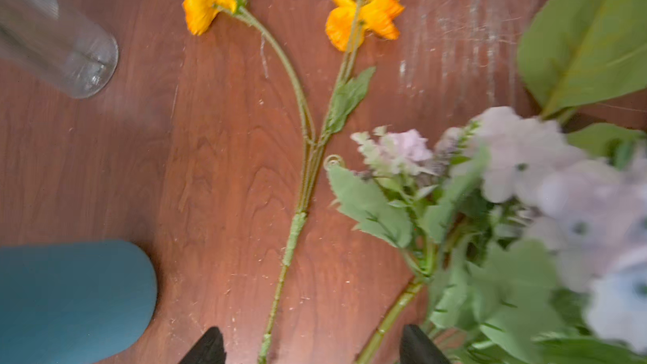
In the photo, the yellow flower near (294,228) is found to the left of the gripper.
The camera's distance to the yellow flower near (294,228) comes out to 237 millimeters.
